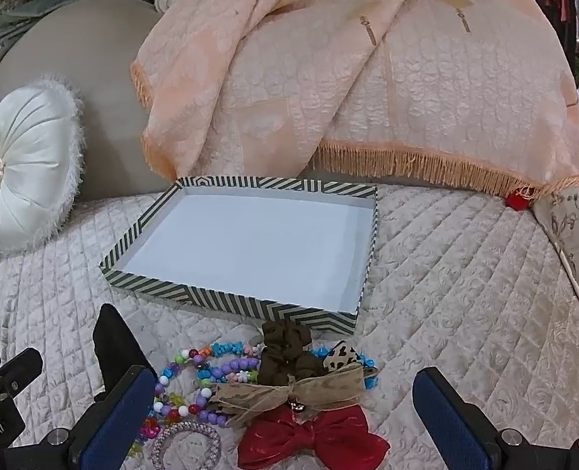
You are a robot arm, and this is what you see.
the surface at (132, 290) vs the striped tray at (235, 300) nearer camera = striped tray at (235, 300)
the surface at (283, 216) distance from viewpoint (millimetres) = 447
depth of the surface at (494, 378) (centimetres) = 22.6
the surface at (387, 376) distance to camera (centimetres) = 24.9
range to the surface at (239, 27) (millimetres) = 427
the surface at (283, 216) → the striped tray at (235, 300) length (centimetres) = 17.9
